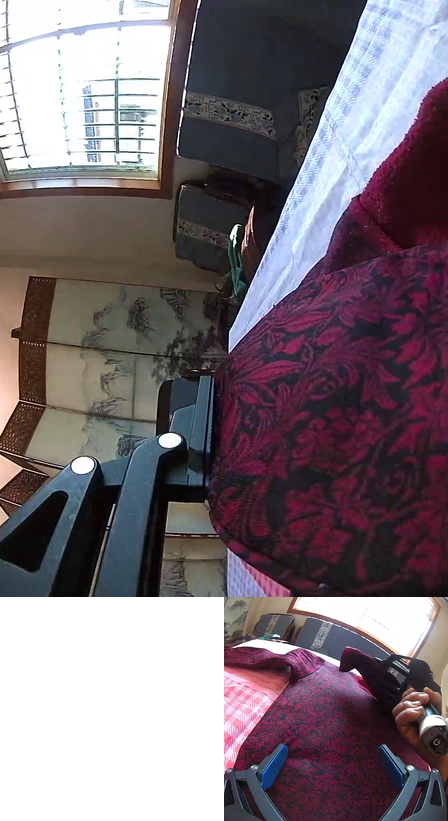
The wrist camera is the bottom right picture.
the sweater at (x=331, y=717) distance to camera: 17.8cm
more distant of the point at (x=262, y=705) / the dark sofa at (x=331, y=640): the dark sofa at (x=331, y=640)
the point at (x=332, y=738) depth value: 14.9cm
extra depth of the point at (x=376, y=694) over the point at (x=317, y=750): 11.6cm
